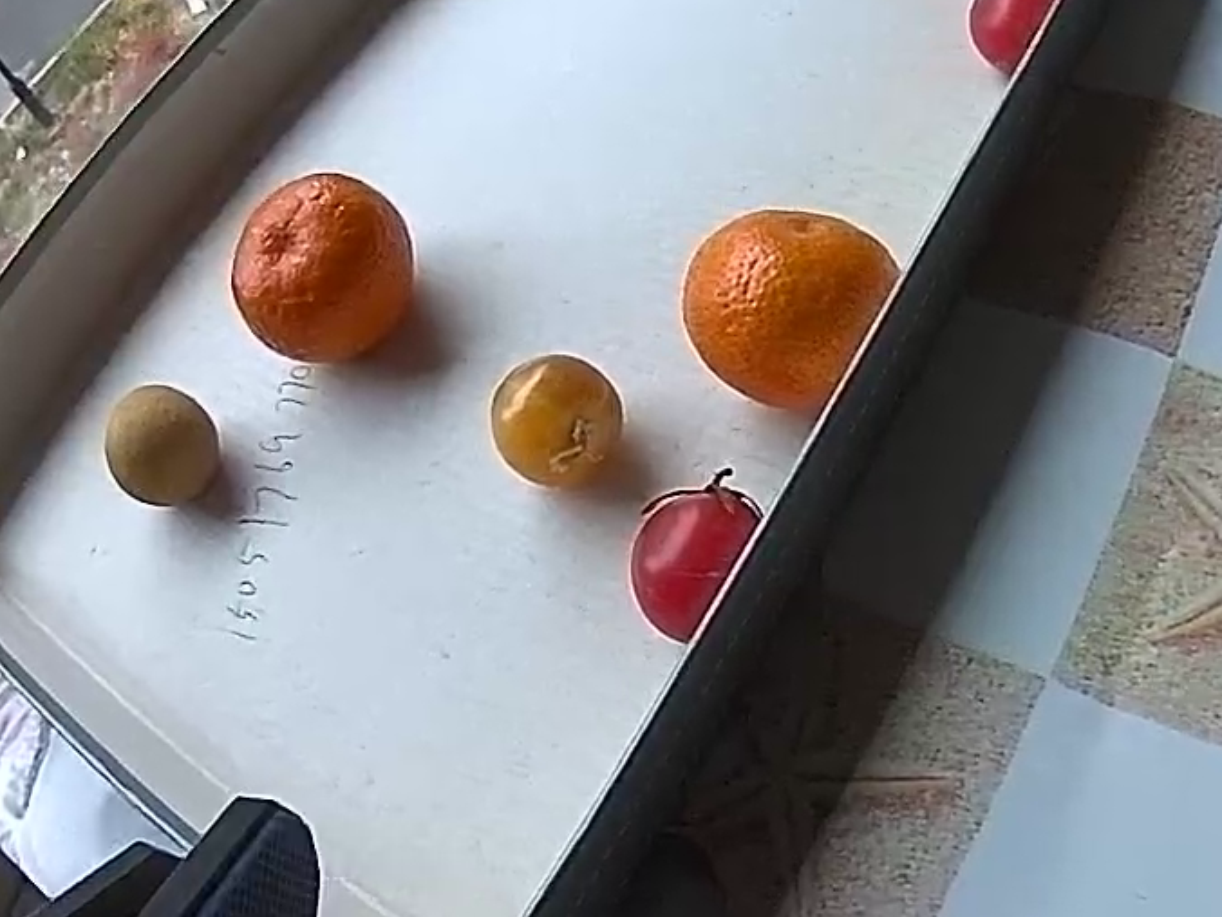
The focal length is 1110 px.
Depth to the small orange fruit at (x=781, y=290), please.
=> 17.8 centimetres
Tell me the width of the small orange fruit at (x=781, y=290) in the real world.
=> 3.2 centimetres
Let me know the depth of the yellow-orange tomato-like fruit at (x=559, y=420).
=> 18.8 centimetres
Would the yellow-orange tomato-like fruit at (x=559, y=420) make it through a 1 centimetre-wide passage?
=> No
